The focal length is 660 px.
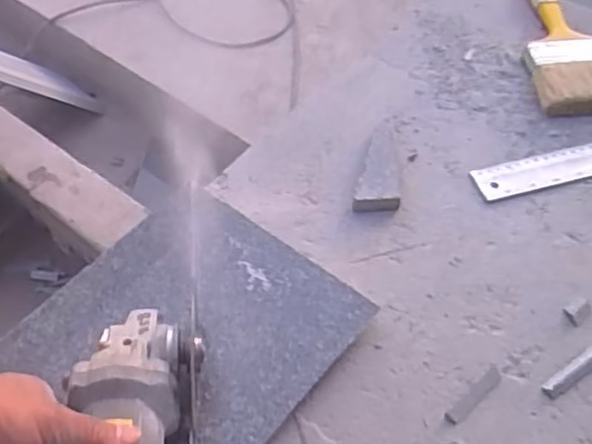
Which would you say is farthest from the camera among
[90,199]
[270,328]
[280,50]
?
[280,50]

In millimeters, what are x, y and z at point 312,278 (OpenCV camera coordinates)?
(14, 48, 562)

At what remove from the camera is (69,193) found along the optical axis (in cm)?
132.1

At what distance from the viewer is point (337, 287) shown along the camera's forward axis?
557 mm

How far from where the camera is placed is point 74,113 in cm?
177.9

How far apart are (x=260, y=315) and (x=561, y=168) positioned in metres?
0.343

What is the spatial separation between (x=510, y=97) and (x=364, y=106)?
158 mm

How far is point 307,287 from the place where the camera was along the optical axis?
0.556m

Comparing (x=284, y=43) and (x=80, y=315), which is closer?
(x=80, y=315)

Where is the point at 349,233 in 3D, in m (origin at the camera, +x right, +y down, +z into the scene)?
(0.050, 0.010, 0.614)

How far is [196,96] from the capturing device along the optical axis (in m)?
1.612

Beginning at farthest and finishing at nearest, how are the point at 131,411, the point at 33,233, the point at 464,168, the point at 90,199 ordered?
the point at 33,233, the point at 90,199, the point at 464,168, the point at 131,411

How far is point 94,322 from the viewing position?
534 millimetres

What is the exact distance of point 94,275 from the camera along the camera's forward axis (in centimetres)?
56.4

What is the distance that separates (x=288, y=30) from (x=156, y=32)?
0.356m

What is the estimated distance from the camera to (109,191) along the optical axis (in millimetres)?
1318

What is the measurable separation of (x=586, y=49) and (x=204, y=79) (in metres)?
1.067

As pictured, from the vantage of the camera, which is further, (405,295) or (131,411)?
(405,295)

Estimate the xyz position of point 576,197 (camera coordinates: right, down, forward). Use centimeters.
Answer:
(27.0, -2.4, 64.4)

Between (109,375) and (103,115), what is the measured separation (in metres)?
1.518

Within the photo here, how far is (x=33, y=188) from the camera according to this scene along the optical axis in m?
1.331

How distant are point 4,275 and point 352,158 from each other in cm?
109.4

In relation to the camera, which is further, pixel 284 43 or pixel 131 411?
pixel 284 43
